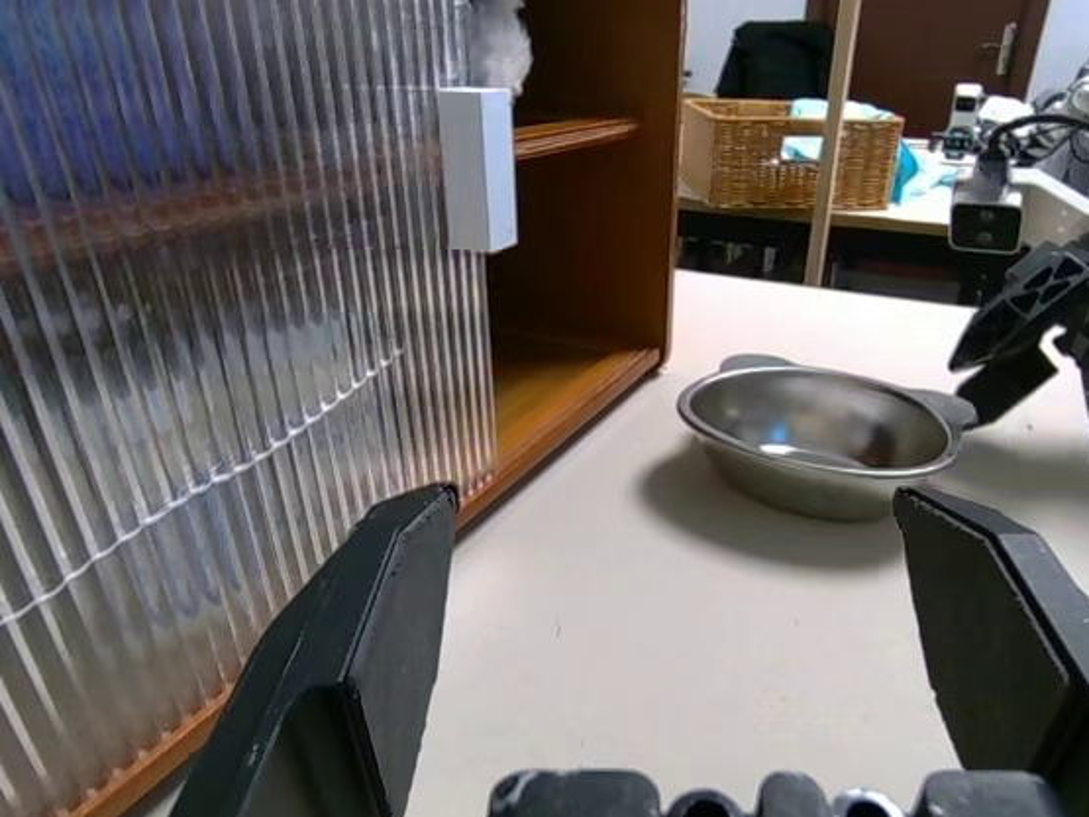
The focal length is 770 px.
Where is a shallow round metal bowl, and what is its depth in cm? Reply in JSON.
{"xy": [813, 440], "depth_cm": 45.3}
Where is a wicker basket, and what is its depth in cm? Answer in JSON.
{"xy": [730, 136], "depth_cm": 111.2}
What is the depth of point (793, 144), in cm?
112.0
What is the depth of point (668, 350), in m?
0.56
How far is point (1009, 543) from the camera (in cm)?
8.4
